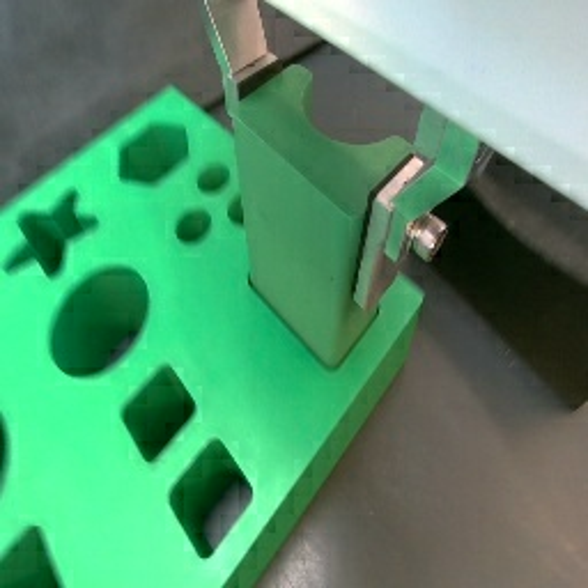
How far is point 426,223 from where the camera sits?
0.10 meters

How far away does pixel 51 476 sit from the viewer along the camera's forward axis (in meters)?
0.15

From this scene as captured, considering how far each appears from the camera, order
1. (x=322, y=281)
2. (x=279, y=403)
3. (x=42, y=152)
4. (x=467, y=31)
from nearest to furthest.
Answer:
(x=467, y=31), (x=322, y=281), (x=279, y=403), (x=42, y=152)

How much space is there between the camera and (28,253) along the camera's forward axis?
22.1 centimetres

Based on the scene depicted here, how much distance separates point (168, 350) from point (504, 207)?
9.28 inches

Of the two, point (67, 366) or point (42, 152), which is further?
point (42, 152)

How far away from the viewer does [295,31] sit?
366 mm

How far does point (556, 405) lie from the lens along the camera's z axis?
19.6 cm

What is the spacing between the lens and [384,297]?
6.99 inches

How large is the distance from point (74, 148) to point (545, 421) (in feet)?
1.21

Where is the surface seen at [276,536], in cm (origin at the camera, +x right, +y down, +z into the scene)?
(-0.4, 7.9, 15.7)

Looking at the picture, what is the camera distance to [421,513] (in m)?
0.18

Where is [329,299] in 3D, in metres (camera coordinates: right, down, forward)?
(0.016, 0.001, 0.135)

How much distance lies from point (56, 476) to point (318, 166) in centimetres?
14.5

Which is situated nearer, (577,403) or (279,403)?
(279,403)

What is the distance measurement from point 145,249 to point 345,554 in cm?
16.1

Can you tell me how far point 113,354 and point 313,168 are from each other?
6.96 inches

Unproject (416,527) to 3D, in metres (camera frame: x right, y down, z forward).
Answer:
(0.064, 0.085, 0.176)

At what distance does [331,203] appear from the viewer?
10.9 cm

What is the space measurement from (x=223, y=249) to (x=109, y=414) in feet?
0.28

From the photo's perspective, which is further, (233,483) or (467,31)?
(233,483)

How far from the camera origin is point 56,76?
294 mm

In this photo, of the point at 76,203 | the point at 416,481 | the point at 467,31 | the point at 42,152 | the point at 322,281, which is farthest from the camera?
the point at 42,152
